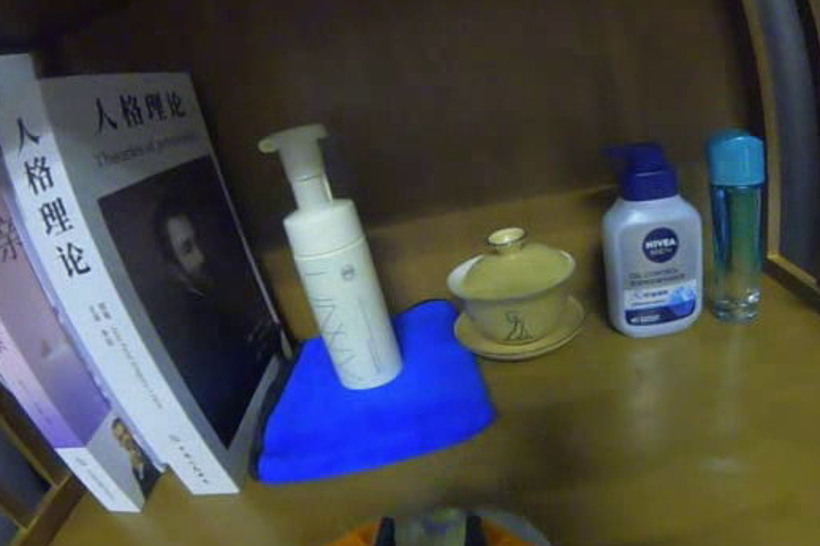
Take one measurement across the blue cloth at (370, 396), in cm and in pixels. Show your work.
Actual span ≈ 13.1 cm
Endpoints: (265, 432), (475, 361)
Apparent span = √((475 − 265)² + (432 − 361)²) = 222 px
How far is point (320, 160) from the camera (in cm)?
28.0
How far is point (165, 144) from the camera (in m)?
0.264
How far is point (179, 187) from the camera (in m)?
0.277
